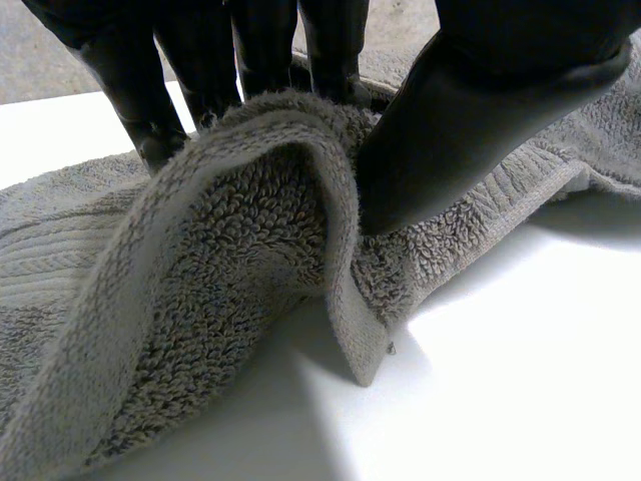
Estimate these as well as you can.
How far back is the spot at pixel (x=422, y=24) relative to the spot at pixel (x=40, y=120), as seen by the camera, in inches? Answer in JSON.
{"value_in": 10}
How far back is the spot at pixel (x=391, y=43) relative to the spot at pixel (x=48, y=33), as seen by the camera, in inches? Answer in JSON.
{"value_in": 7}
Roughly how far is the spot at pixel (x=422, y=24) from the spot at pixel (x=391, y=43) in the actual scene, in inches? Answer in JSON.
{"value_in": 3}
